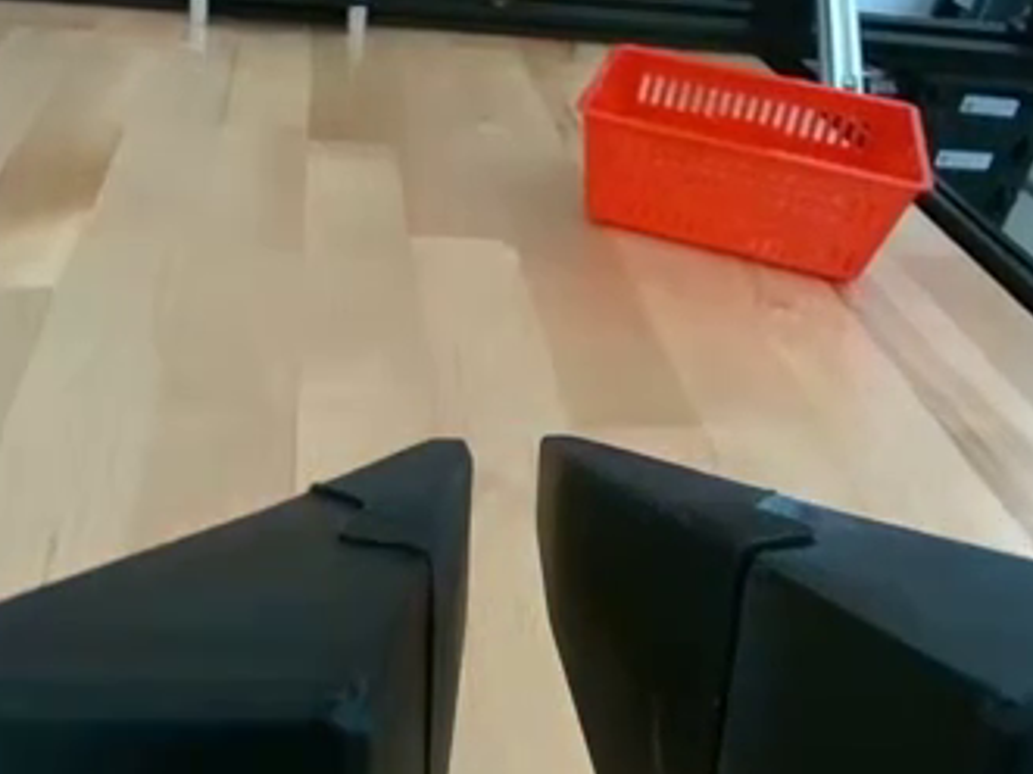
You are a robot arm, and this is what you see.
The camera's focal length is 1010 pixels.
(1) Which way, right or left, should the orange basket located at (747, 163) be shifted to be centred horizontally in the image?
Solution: left
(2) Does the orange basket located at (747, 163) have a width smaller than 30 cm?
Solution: Yes
